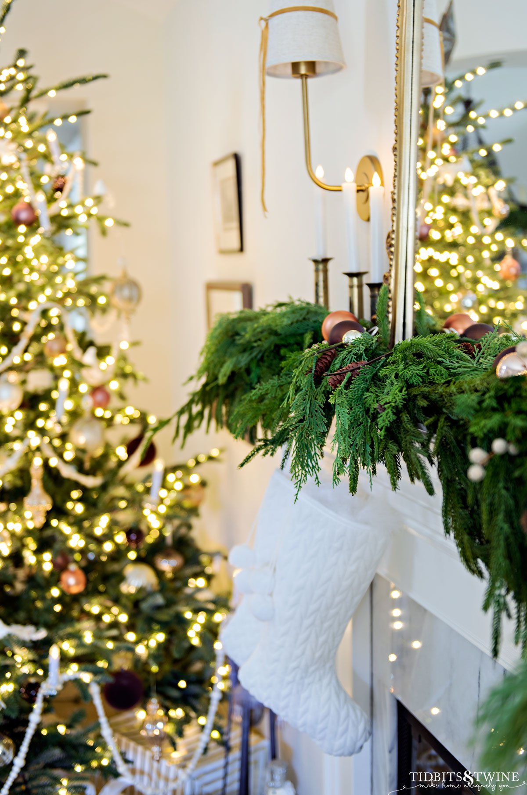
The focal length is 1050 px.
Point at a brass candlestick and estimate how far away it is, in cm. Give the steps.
Position in the image: (321, 281)
Endpoints: (320, 259), (323, 305)
Size in the image = sqrt((323 - 320)**2 + (305 - 259)**2) = 46 px
Physical size ~ 8.0 cm
Depth = focal length * physical size / size in the image = 1050 * 8.0 / 46 = 182.6 cm
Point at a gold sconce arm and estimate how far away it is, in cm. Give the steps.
Position in the image: (364, 161)
Endpoints: (292, 64), (369, 218)
Size in the image = sqrt((369 - 292)**2 + (218 - 64)**2) = 172 px
Physical size ~ 29.4 cm
Depth = focal length * physical size / size in the image = 1050 * 29.4 / 172 = 179.5 cm
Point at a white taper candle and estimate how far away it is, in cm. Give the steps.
Position in the image: (377, 231)
Endpoints: (375, 172), (377, 282)
Size in the image = sqrt((377 - 375)**2 + (282 - 172)**2) = 110 px
Physical size ~ 17.7 cm
Depth = focal length * physical size / size in the image = 1050 * 17.7 / 110 = 169.0 cm
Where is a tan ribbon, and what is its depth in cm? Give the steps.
Position in the image: (264, 64)
Endpoints: (264, 212), (289, 5)
Size in the image = sqrt((289 - 264)**2 + (212 - 5)**2) = 209 px
Physical size ~ 36.5 cm
Depth = focal length * physical size / size in the image = 1050 * 36.5 / 209 = 183.4 cm
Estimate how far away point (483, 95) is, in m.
1.736
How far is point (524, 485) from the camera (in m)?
1.200
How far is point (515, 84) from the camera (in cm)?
166.6
